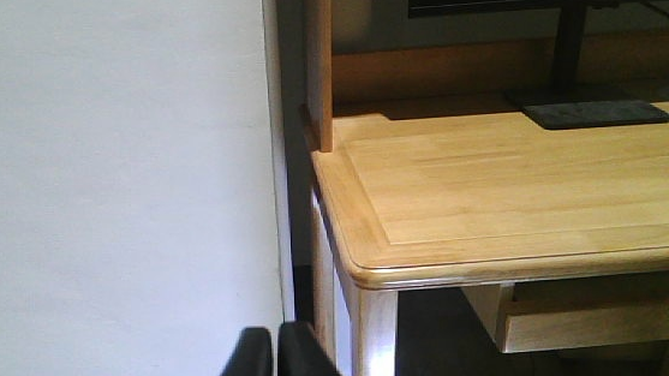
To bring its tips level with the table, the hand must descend 21.5cm.
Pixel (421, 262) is 0.0cm above the table.
